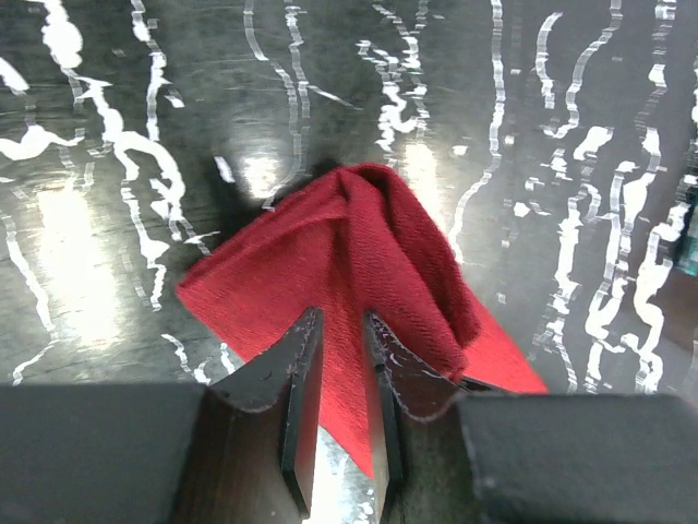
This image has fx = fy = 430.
camera distance: the spot at (x=300, y=401) less than the spot at (x=483, y=192)?
Yes.
What's farther from the viewpoint: the spot at (x=497, y=131) or the spot at (x=536, y=338)?
spot at (x=536, y=338)
Range to the spot at (x=502, y=365) (millimetres)?
224
How far is it from the spot at (x=338, y=448) over to the spot at (x=5, y=340) (millimetres)?
148
Can you tell me whether the spot at (x=5, y=340) or the spot at (x=338, y=448) is closer to the camera?
spot at (x=5, y=340)
How far would I have to move to get from the spot at (x=502, y=365) to the spot at (x=483, y=192) in a straight line (millimetres)?
91
